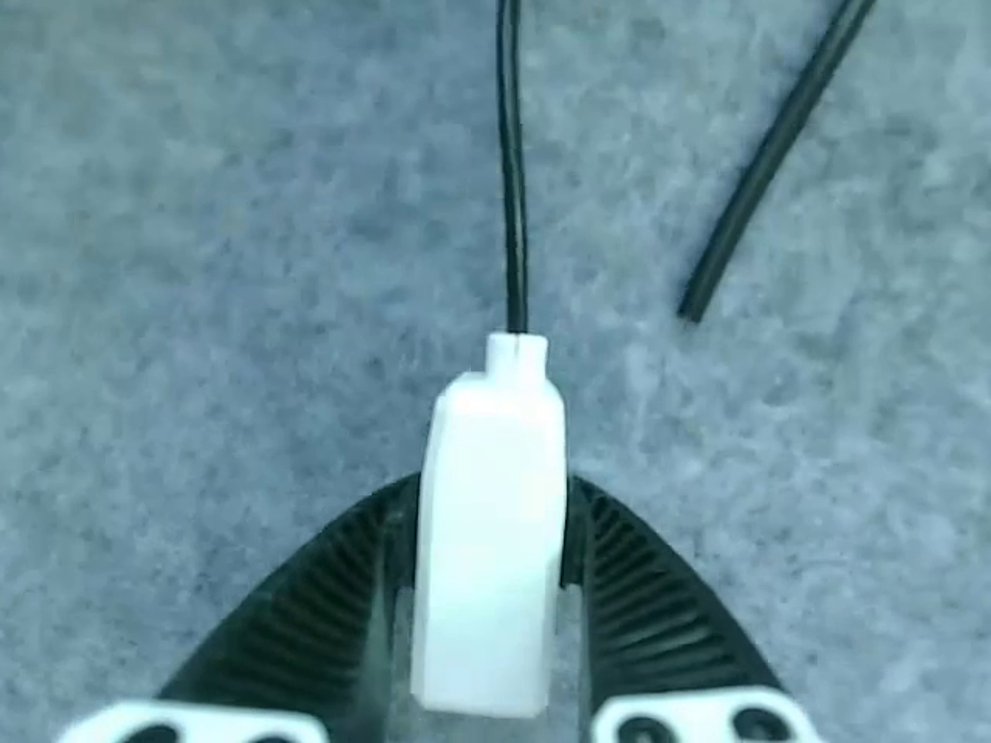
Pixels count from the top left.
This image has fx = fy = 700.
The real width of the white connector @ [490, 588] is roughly 2.3 cm.
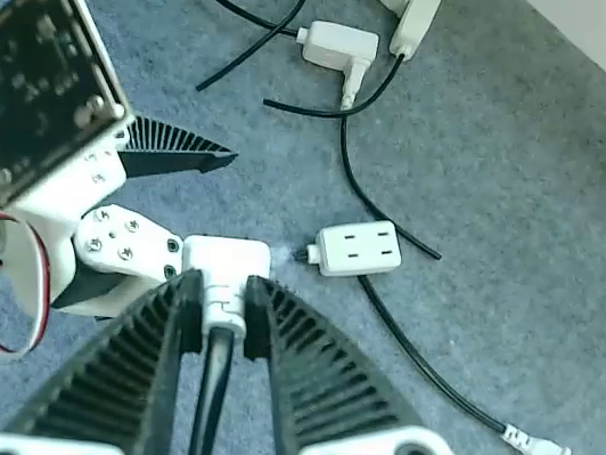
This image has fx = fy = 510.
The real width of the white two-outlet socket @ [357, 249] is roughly 3.2 cm.
